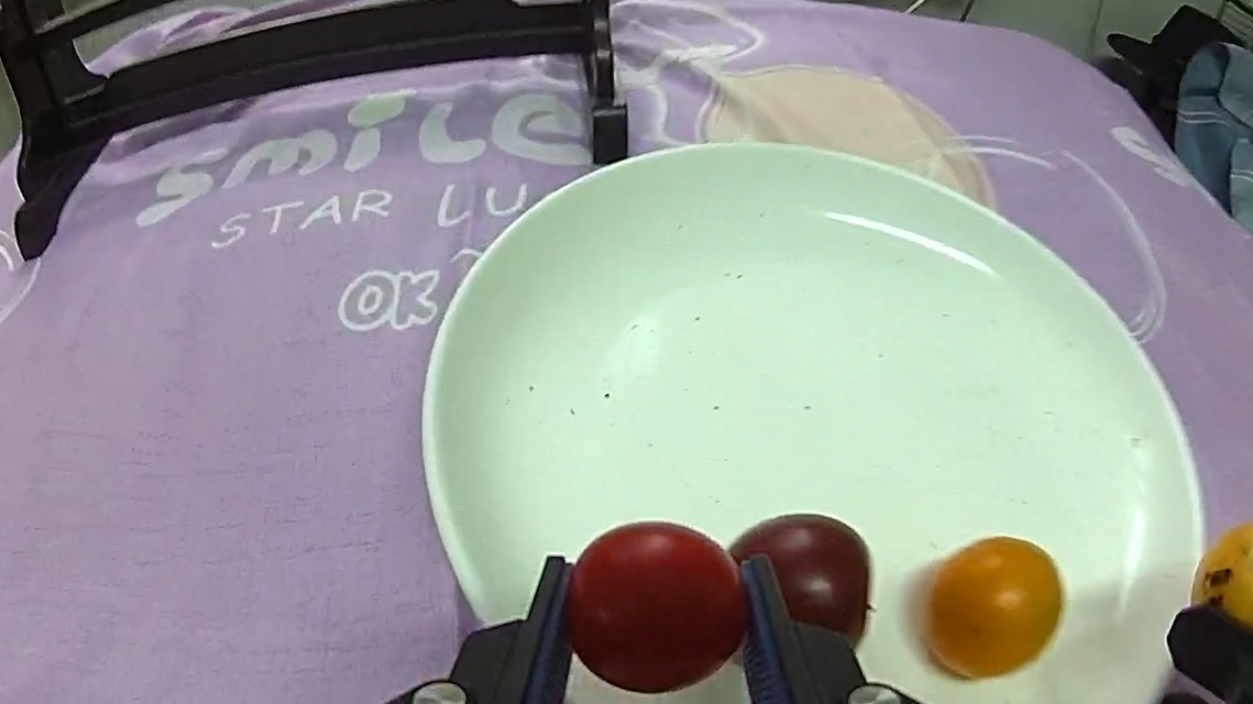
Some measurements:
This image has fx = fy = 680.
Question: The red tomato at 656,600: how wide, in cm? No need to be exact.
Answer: About 3 cm.

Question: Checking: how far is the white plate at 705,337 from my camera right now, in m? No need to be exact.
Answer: About 0.23 m.

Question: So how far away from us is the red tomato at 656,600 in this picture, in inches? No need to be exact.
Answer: About 4 in.

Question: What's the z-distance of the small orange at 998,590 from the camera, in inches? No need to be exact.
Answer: About 6 in.

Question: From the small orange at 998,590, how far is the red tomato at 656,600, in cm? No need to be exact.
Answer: About 10 cm.

